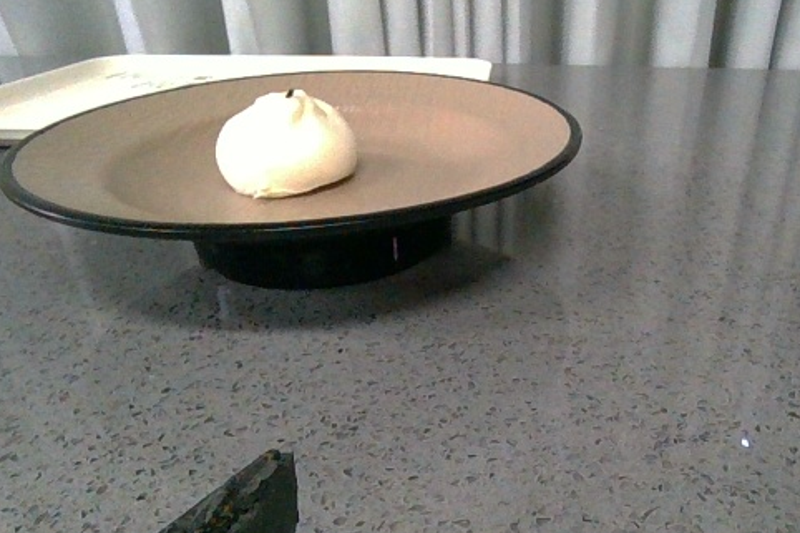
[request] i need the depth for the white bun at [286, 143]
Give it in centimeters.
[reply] I'd estimate 26.2 centimeters.
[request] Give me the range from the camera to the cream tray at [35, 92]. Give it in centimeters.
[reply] 52.5 centimeters.
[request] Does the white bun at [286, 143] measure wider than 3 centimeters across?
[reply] yep
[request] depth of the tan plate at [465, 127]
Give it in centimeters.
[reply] I'd say 33.2 centimeters.
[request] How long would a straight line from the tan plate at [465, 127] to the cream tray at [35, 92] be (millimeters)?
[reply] That's roughly 413 millimeters.
